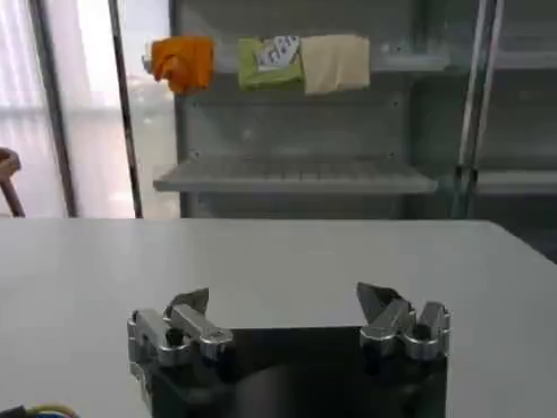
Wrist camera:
Of pixel 61,120 and pixel 229,22, the one in front from the camera's view is pixel 229,22.
Of pixel 238,277 and pixel 503,216, the one in front from the camera's view is pixel 238,277.
Of pixel 416,144 and pixel 112,66, the one in front from the camera's view is pixel 416,144.
Pixel 160,17 is at a depth of 160 cm.
